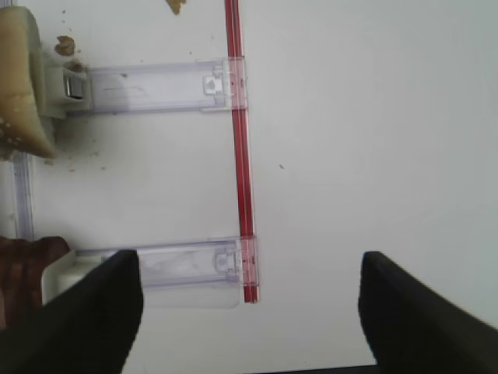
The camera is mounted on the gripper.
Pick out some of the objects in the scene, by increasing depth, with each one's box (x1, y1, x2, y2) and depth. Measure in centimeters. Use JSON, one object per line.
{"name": "brown crumb", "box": [54, 36, 75, 56], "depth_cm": 28.0}
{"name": "brown crumb", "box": [63, 58, 84, 73], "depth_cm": 28.0}
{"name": "red plastic strip", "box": [225, 0, 258, 303], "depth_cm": 28.3}

